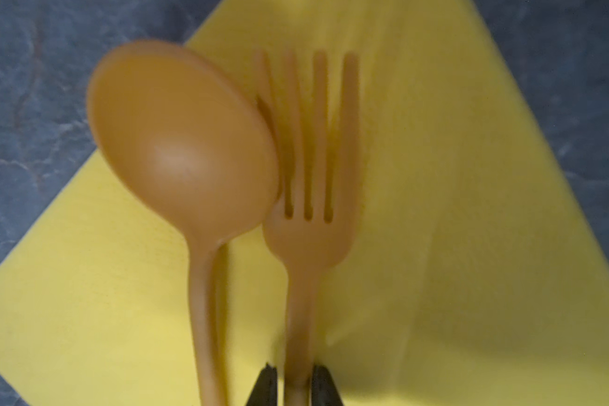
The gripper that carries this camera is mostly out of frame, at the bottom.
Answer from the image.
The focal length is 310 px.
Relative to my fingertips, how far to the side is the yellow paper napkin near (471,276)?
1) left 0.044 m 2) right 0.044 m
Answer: 2
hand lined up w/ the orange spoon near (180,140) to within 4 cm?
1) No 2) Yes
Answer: 1
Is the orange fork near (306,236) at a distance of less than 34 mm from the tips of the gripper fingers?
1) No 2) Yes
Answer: 1
